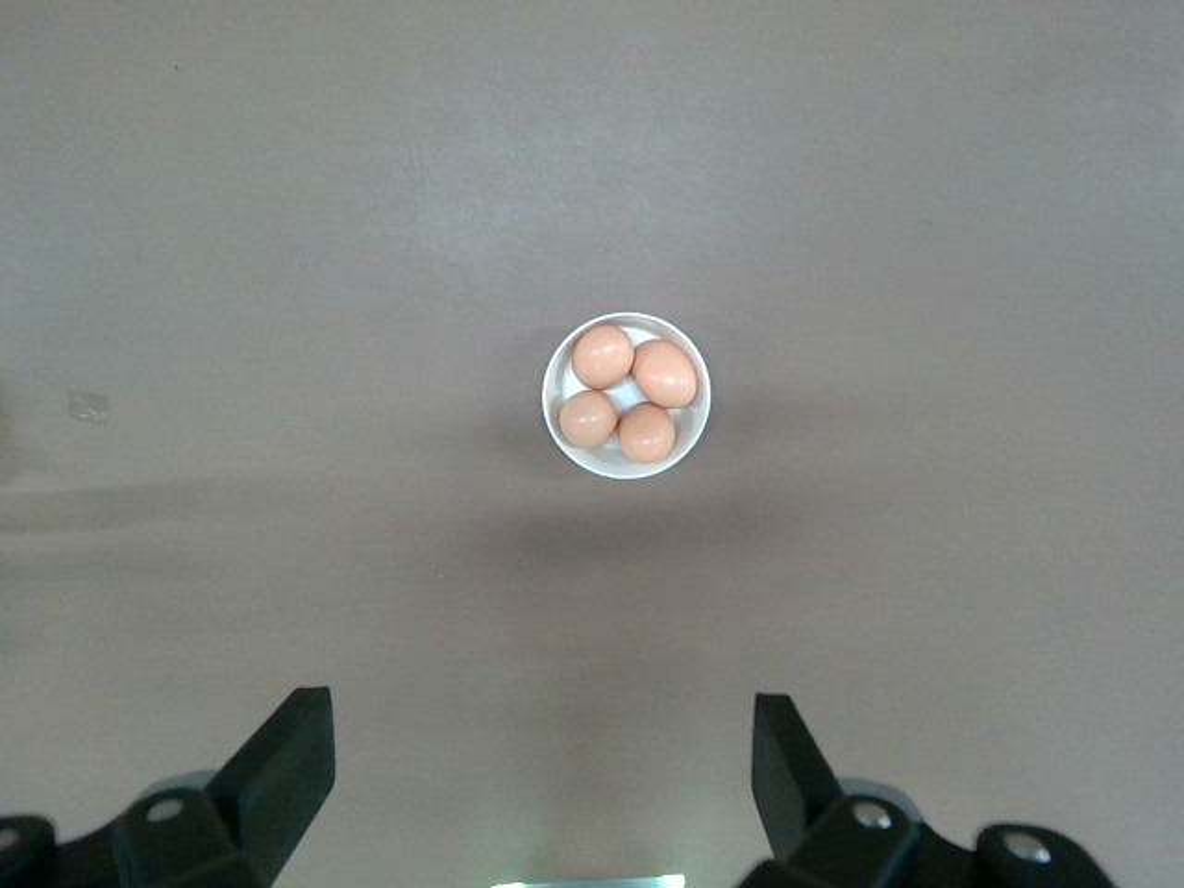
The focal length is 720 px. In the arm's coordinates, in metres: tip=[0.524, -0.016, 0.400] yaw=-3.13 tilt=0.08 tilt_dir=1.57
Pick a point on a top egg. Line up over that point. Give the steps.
Top egg: pixel (663, 370)
Going straight down, the gripper lands at: (576, 434)
Error right in the picture ≈ 0.062 m
Error up in the picture ≈ 0.043 m
Picture right, in the arm's axes = (cos(yaw), sin(yaw)) = (cos(-3.13), sin(-3.13)) = (-1.000, -0.012)
Picture up, in the arm's axes = (-sin(yaw), cos(yaw)) = (0.012, -1.000)
Move = error right × picture right + error up × picture up = 0.062 × (-1.000, -0.012) + 0.043 × (0.012, -1.000) = (-0.061, -0.044) m
Goal = tip + move = (0.524, -0.016) + (-0.061, -0.044) = (0.463, -0.060) m
Distance to move = √((-0.061)² + (-0.044)²) = 0.075 m
Lined up to begin with (within 0.02 m)? 0.075 ≥ 0.02, so no
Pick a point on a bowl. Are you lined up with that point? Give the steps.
Bowl: pixel (602, 461)
Going straight down, the gripper lands at: (576, 434)
Error right in the picture ≈ 0.018 m
Error up in the picture ≈ -0.022 m
Picture right, in the arm's axes = (cos(yaw), sin(yaw)) = (cos(-3.13), sin(-3.13)) = (-1.000, -0.012)
Picture up, in the arm's axes = (-sin(yaw), cos(yaw)) = (0.012, -1.000)
Move = error right × picture right + error up × picture up = 0.018 × (-1.000, -0.012) + (-0.022) × (0.012, -1.000) = (-0.018, 0.022) m
Goal = tip + move = (0.524, -0.016) + (-0.018, 0.022) = (0.506, 0.006) m
Distance to move = √((-0.018)² + 0.022²) = 0.028 m
Lined up (within 0.02 m)? 0.028 ≥ 0.02, so no
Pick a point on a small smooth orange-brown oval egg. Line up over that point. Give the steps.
Small smooth orange-brown oval egg: pixel (602, 359)
Going straight down, the gripper lands at: (576, 434)
Error right in the picture ≈ 0.019 m
Error up in the picture ≈ 0.052 m
Picture right, in the arm's axes = (cos(yaw), sin(yaw)) = (cos(-3.13), sin(-3.13)) = (-1.000, -0.012)
Picture up, in the arm's axes = (-sin(yaw), cos(yaw)) = (0.012, -1.000)
Move = error right × picture right + error up × picture up = 0.019 × (-1.000, -0.012) + 0.052 × (0.012, -1.000) = (-0.018, -0.052) m
Goal = tip + move = (0.524, -0.016) + (-0.018, -0.052) = (0.506, -0.068) m
Distance to move = √((-0.018)² + (-0.052)²) = 0.055 m
Lined up to begin with (within 0.02 m)? 0.055 ≥ 0.02, so no
